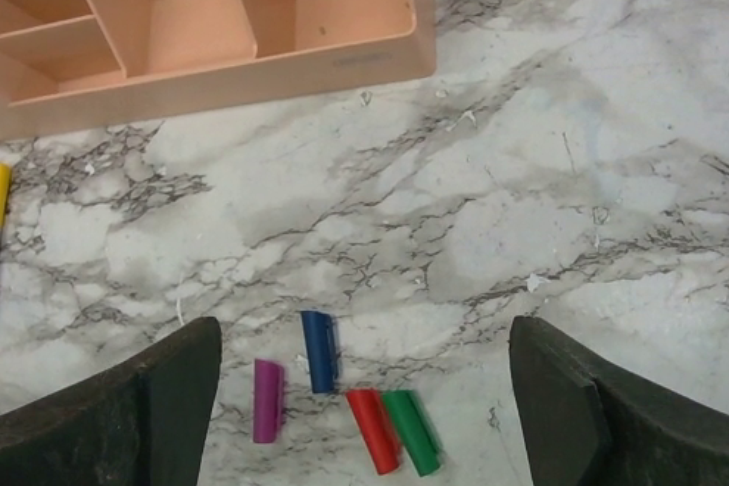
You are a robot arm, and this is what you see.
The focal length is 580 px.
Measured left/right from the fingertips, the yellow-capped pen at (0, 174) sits 9.5 in to the left.
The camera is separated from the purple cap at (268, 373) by 11.5 in.
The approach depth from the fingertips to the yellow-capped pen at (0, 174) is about 7.9 in.
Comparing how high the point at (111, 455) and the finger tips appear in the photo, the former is lower.
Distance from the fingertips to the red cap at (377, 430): 5.4 in.
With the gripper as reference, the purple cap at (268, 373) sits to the left.
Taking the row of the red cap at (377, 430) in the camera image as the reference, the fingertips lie above it.
